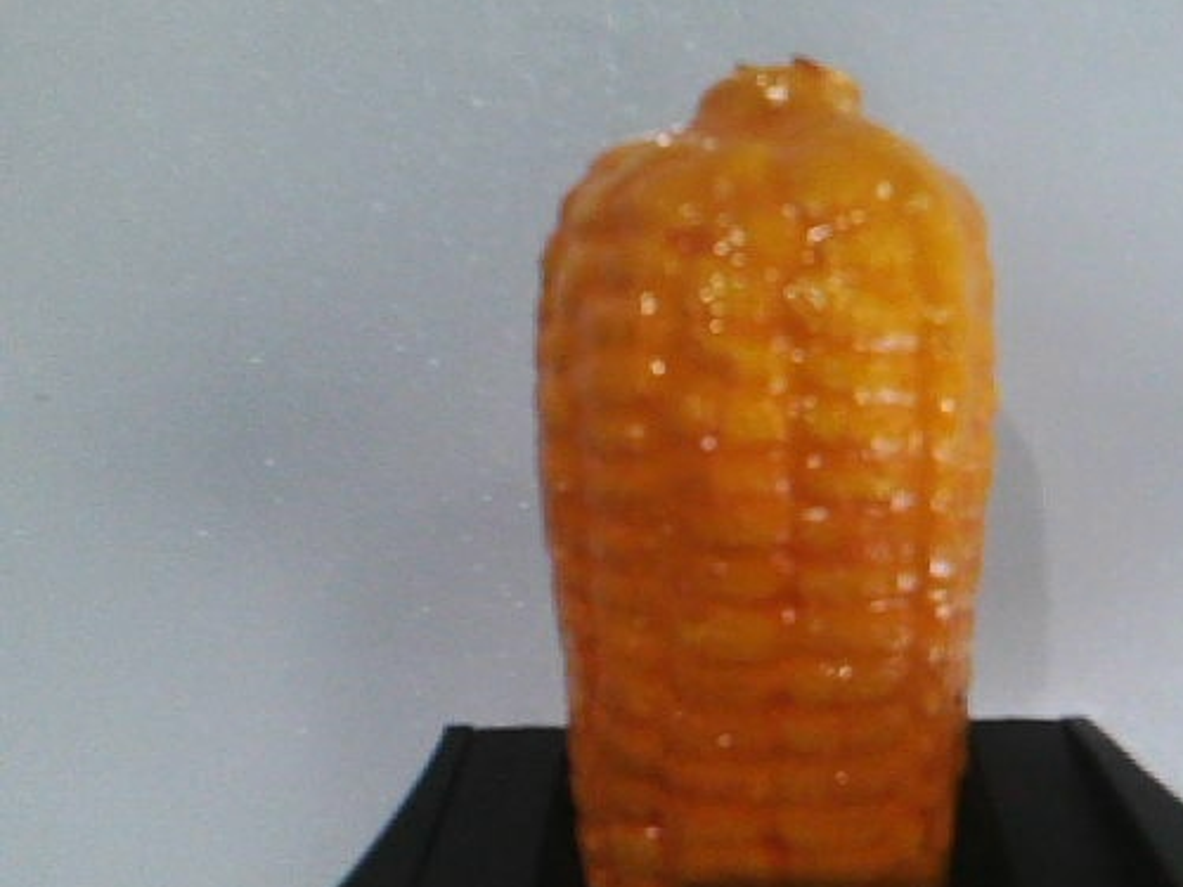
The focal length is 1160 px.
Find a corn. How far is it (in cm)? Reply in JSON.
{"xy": [765, 348], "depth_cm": 8.6}
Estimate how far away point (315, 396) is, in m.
0.15
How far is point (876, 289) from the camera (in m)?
0.09
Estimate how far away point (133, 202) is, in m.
0.15
